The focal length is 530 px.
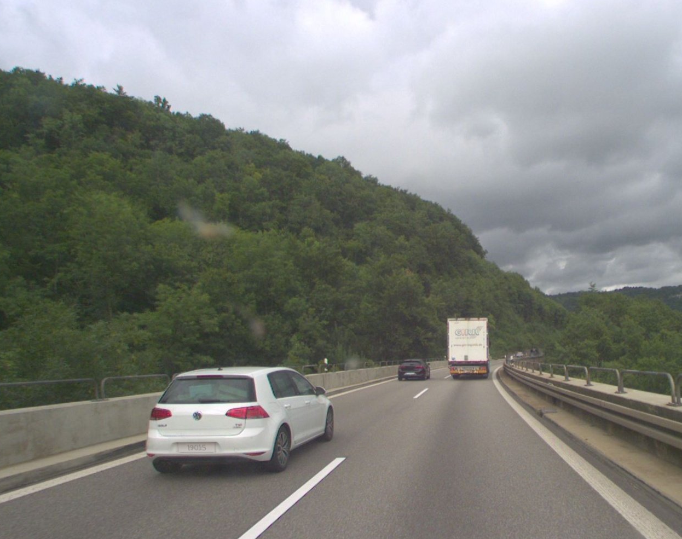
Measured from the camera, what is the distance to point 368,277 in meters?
78.5

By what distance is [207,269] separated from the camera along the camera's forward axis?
63.1 m

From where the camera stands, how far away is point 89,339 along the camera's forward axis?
1529cm

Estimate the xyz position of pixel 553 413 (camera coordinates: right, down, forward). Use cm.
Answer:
(504, 334, 1163)

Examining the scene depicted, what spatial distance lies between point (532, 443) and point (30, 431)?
7687mm

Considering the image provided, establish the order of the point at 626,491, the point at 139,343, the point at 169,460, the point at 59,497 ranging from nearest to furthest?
the point at 626,491, the point at 169,460, the point at 59,497, the point at 139,343

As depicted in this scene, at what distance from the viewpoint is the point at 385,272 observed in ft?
261

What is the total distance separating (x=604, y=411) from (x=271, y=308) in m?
58.1

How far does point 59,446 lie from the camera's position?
8.84m

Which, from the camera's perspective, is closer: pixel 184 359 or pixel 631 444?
pixel 631 444

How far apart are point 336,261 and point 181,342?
2222 cm

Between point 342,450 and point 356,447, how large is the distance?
0.35 metres

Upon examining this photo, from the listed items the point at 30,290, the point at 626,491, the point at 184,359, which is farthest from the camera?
the point at 30,290

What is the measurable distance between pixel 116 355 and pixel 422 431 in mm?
11062

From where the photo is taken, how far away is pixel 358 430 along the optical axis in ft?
36.2

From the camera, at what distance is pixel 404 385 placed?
2824 cm

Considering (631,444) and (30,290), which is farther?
(30,290)

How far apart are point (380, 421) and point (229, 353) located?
1631 inches

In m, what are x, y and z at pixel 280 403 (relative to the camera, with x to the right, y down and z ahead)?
(-0.81, 1.84, 7.48)

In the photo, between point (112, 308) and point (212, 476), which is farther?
point (112, 308)

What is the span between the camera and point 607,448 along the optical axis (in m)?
7.01

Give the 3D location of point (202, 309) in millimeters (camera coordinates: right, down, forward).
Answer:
(-12768, 4022, 54248)

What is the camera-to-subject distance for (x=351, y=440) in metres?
9.59
